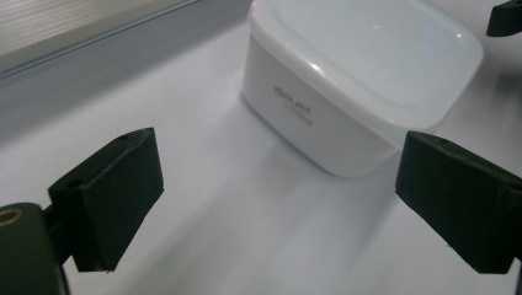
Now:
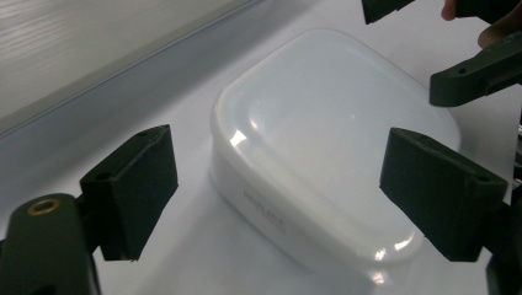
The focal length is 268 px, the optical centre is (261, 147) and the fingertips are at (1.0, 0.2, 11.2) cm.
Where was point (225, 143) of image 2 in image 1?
[260, 29]
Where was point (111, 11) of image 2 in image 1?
out of view
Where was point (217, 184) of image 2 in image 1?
[247, 96]
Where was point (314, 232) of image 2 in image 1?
[340, 103]
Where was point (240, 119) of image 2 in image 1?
[274, 14]
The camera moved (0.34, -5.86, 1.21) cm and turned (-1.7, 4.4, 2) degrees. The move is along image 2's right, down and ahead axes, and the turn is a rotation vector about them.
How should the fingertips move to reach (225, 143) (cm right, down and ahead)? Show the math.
Match in image 1: (260, 29)
Lens distortion: small
Corrected for the turn = (260, 29) rotated by (1.7, -4.4, -2) degrees = (235, 19)
Shift in y = 19 - 143 = -124 px
Pixels from centre = 19 - 147 = -128 px
Depth = (focal length * move down - pixels from centre * move ahead) / shift = (268 * (-5.86) - (-128) * 1.21) / (-124) = (-1570.48 - (-154.88)) / (-124) = -1415.6 / (-124) = 11.4 cm
Right of the camera = (x - centre x) * depth / focal length = (225 - 261) * 11.4 / 268 = -1.5 cm
Down from the camera = (y - centre y) * depth / focal length = (143 - 147) * 11.4 / 268 = -0.2 cm
Offset = (right, down, depth) - fingertips = (-1.5, -0.2, 11.4) - (1.0, 0.2, 11.2) = (-2.5, -0.4, 0.2) cm
Would closing now pinch that exact spot? maybe
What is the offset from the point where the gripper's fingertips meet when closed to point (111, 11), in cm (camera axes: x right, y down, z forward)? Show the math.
Match in image 1: out of view, so can't triangulate
Estimated depth ≈ 20.4 cm
Right of the camera ≈ -11.5 cm
Down from the camera ≈ -10.5 cm
Offset = (right, down, depth) - fingertips = (-11.5, -10.5, 20.4) - (1.0, 0.2, 11.2) = (-12.5, -10.7, 9.2) cm
Would closing now pinch that exact spot? no
